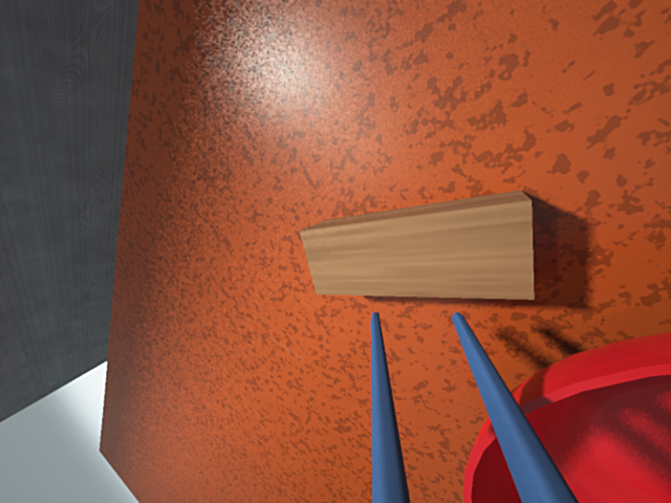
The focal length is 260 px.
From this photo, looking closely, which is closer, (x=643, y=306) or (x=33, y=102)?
(x=643, y=306)

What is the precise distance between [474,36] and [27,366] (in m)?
1.22

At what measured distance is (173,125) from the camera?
18.8 centimetres

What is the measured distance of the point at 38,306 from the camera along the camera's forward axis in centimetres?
62.3

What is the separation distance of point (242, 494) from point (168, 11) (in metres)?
0.56

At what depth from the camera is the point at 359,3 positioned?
0.11 metres

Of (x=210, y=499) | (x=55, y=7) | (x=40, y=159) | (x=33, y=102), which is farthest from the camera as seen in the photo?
(x=210, y=499)

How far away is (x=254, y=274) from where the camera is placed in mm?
202

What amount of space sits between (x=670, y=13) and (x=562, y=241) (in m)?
0.07

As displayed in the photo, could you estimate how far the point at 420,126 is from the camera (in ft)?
0.38

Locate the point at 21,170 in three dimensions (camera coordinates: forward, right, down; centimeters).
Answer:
(41.2, -50.6, -13.1)

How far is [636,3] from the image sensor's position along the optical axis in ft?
0.26

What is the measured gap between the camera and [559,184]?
10.0 cm

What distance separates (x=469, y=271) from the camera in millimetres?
102

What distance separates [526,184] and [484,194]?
0.049 ft

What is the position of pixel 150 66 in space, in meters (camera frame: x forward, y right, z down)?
(0.180, -0.130, -0.130)

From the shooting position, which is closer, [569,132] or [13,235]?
[569,132]
